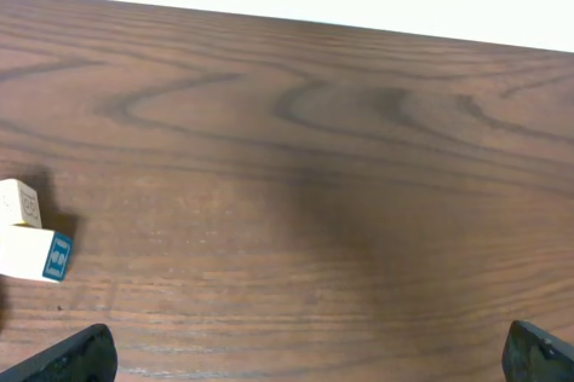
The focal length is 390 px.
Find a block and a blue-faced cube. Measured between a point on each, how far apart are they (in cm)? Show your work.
Block: pixel (3, 202), depth ≈ 25.0 cm
Blue-faced cube: pixel (32, 256), depth ≈ 24.2 cm
Difference across the image ≈ 4.2 cm
Depth difference = 25.0 − 24.2 = 0.8 cm
Distance = √(difference across the image² + depth difference²) = √(4.2² + 0.8²) = 4.3 cm
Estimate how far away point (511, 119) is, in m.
0.362
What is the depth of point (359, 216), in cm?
31.4
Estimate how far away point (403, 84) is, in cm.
35.6
